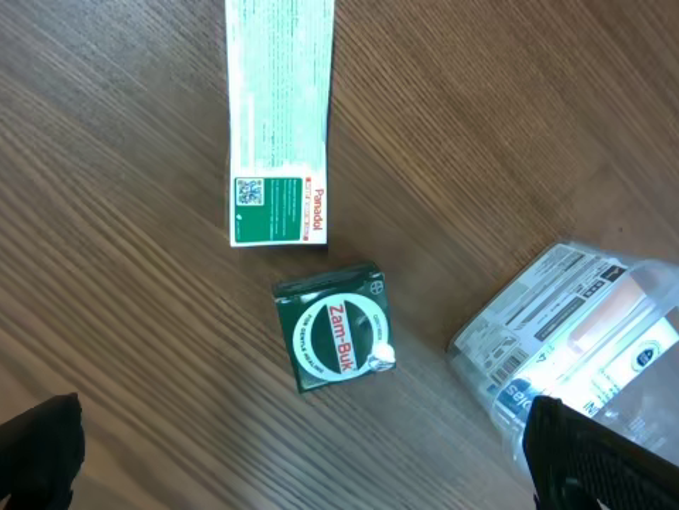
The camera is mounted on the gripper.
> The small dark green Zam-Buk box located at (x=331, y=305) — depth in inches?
roughly 10.0 inches
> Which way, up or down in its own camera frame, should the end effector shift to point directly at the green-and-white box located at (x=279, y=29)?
up
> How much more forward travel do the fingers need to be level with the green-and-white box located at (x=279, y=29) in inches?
roughly 6.5 inches
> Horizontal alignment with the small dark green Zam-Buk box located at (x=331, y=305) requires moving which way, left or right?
right
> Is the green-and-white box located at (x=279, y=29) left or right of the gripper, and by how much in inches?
0.5 inches to the left
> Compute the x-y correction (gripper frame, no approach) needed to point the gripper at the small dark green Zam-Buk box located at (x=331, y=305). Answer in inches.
0.5 inches to the right; 2.5 inches down
